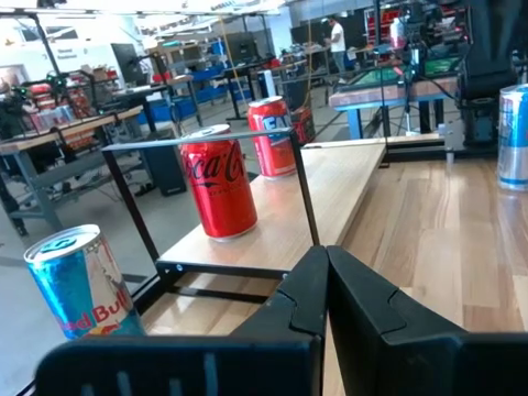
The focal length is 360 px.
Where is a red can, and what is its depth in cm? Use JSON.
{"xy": [212, 158], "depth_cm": 37.2}
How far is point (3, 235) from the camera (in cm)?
319.6
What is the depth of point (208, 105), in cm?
514.7
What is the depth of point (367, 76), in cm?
203.5
